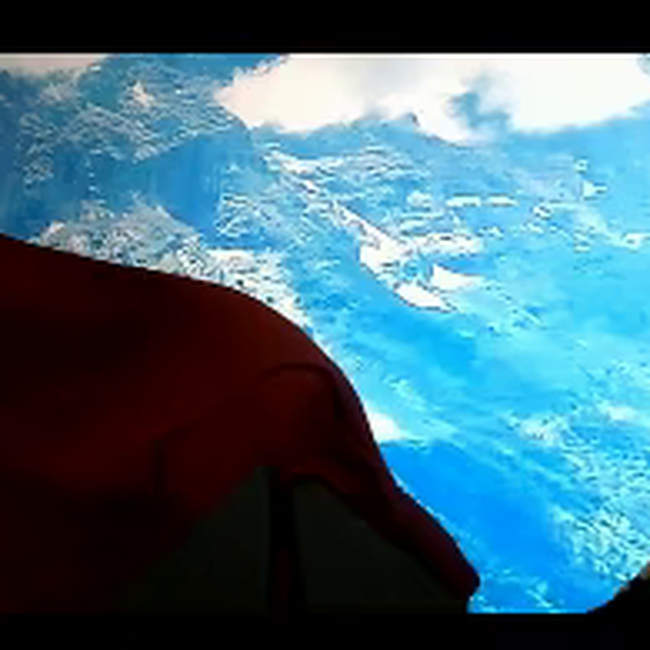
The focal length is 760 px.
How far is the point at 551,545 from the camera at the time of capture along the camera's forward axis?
424mm

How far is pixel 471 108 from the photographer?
51.8 cm

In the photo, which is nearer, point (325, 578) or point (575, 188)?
point (325, 578)

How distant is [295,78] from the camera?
0.567 metres

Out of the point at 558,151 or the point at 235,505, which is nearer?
the point at 235,505

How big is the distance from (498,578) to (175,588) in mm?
357

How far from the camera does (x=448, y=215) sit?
1.644 ft

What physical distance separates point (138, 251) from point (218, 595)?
487 mm

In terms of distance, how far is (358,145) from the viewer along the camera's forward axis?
53.5 centimetres

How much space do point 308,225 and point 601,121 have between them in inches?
7.47

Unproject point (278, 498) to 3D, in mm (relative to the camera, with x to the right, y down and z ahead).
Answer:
(-9, 32, 140)

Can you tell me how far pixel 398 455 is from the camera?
0.463m

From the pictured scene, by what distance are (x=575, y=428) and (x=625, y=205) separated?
13.6 centimetres

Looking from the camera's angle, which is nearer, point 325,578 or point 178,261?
point 325,578

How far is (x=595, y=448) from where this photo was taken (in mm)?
434

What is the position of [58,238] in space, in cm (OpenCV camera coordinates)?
(-20.9, -6.9, 59.2)

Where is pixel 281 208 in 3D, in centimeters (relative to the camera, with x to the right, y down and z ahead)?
(-3.0, -8.1, 54.0)

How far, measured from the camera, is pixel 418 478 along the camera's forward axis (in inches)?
17.93

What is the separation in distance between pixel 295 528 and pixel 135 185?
19.69 inches

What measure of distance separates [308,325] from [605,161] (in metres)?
0.203

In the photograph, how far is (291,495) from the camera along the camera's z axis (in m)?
0.139
